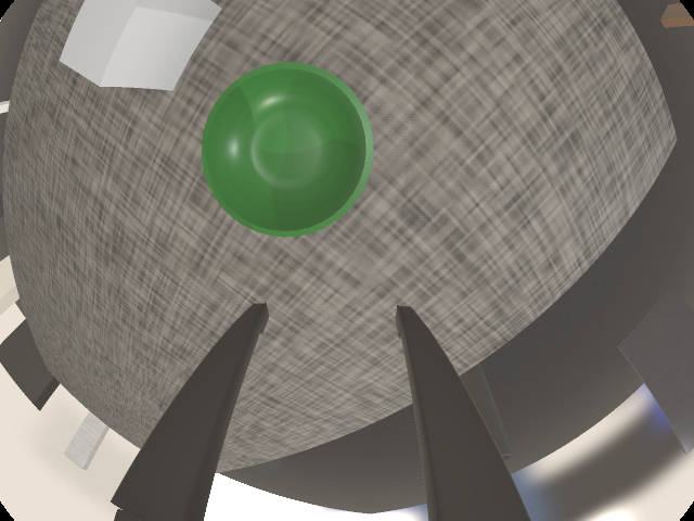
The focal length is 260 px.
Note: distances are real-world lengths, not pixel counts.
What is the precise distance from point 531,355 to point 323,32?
168.3 centimetres

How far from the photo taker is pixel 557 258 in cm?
14.3

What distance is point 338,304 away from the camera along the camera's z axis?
16.7cm

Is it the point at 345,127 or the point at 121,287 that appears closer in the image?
the point at 345,127

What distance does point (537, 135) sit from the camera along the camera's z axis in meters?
0.11

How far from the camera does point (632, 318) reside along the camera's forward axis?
3.510 feet

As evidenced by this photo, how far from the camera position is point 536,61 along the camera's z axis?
89 mm

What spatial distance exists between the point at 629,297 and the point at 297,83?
6.916 ft

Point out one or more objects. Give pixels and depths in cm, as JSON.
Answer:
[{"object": "bowl", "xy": [287, 149], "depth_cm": 12.1}]

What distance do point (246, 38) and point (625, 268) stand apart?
1.86 m

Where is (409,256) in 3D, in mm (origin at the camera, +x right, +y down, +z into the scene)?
(36, -2, 149)

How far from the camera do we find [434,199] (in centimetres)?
13.3

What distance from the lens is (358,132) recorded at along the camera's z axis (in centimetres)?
10.5

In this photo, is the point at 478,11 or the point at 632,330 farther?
the point at 632,330

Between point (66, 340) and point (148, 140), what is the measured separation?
44.1 cm

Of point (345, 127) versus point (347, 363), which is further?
point (347, 363)

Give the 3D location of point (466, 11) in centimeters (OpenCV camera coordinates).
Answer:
(6.2, -13.0, 8.2)

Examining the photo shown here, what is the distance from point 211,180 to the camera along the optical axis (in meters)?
0.11
